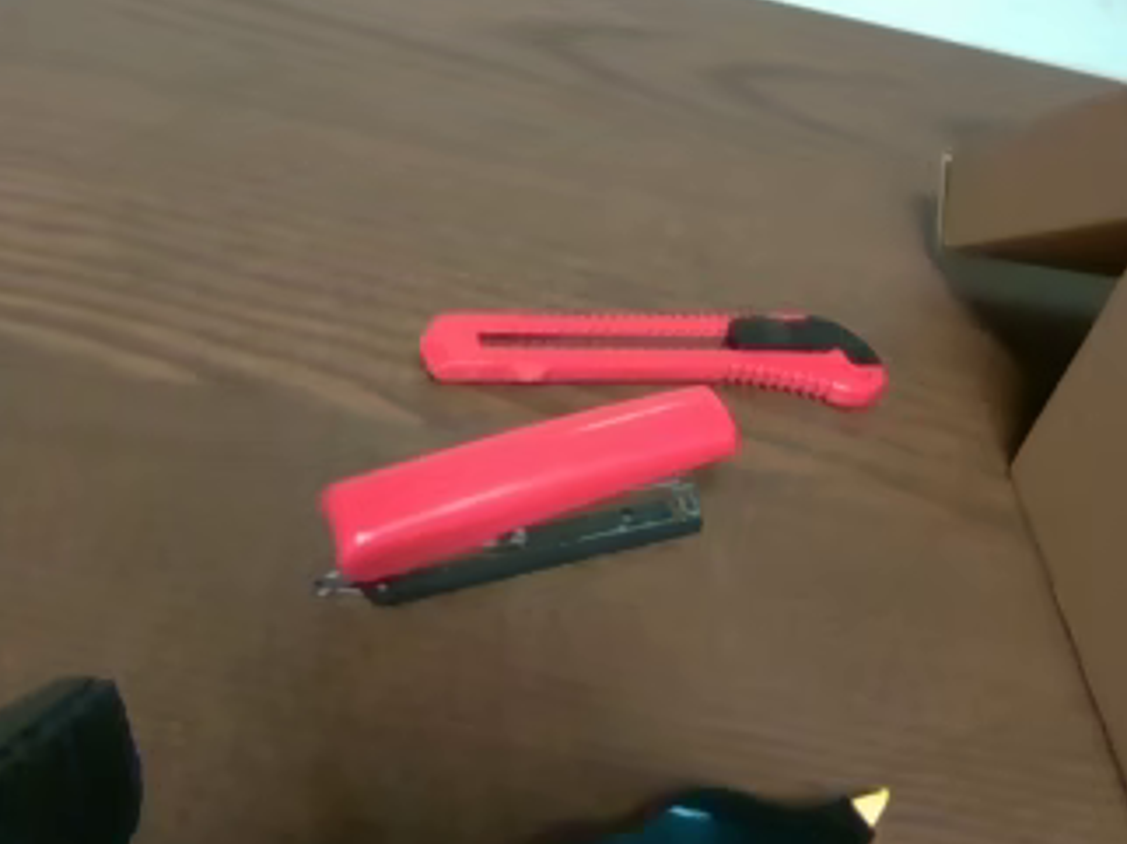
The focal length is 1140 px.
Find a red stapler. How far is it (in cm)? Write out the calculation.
Position in the image: (477, 516)
Edges: (337, 545), (731, 449)
Apparent size = √((731 - 337)² + (545 - 449)²) = 406 px
True size ≈ 9.9 cm
Distance = focal length × true size / apparent size = 1140 × 9.9 / 406 = 27.8 cm
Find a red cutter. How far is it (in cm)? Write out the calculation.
Position in the image: (796, 355)
Edges: (425, 334), (883, 366)
Apparent size = √((883 - 425)² + (366 - 334)²) = 459 px
True size ≈ 14.6 cm
Distance = focal length × true size / apparent size = 1140 × 14.6 / 459 = 36.3 cm
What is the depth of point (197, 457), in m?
0.295
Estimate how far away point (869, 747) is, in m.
0.274
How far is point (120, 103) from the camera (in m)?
0.405
